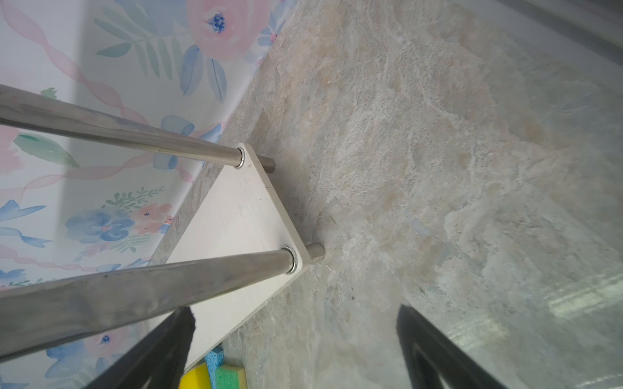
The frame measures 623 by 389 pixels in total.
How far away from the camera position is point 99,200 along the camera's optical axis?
1.666 ft

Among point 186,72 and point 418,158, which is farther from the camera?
point 186,72

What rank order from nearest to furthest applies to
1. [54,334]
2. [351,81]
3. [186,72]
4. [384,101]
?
[54,334]
[384,101]
[351,81]
[186,72]

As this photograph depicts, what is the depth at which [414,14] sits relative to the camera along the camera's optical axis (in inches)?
9.47

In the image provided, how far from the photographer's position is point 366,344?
0.836 feet

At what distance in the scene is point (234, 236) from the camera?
32.3 centimetres

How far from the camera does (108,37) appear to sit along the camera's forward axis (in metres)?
0.31

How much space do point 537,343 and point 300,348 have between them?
253 mm

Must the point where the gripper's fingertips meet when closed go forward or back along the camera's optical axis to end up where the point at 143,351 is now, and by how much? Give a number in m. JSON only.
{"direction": "back", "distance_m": 0.025}

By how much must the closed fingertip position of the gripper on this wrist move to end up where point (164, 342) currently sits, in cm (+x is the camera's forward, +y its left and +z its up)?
(-1.9, 4.4, 0.3)

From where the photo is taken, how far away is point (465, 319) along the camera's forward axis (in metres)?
0.20

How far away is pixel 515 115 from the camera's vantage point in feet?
0.61

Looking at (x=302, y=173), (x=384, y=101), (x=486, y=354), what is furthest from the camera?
(x=302, y=173)

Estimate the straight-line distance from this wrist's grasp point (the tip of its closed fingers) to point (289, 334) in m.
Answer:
0.28

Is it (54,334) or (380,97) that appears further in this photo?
(380,97)

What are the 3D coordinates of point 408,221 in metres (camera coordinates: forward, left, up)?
(0.234, -0.121, -0.027)

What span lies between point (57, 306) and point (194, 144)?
0.19 m

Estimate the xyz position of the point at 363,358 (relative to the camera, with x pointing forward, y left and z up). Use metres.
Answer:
(0.256, -0.081, -0.180)

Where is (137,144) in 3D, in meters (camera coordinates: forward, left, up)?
(0.224, 0.161, 0.049)

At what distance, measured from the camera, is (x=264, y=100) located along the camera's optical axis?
15.65 inches

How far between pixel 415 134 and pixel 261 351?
38.4 centimetres

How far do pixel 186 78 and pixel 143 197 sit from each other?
0.33 m

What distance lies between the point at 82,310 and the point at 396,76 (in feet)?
1.06

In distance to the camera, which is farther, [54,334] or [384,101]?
[384,101]

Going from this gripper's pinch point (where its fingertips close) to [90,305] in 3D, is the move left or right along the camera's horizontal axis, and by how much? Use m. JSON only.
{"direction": "left", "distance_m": 0.109}

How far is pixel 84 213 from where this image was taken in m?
0.52
